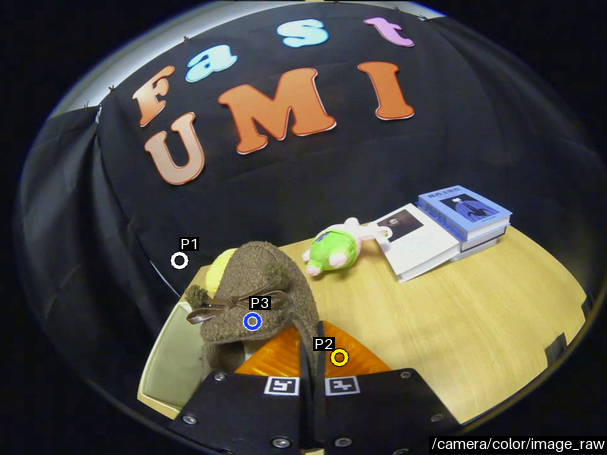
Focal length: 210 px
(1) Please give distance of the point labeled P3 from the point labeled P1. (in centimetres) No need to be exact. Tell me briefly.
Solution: Roughly 102 centimeters.
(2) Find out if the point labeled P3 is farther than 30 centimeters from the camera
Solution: No.
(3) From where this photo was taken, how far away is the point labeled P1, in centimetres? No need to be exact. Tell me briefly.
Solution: About 92 centimeters from the camera.
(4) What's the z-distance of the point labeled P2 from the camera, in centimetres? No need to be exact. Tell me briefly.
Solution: Around 9 centimeters.
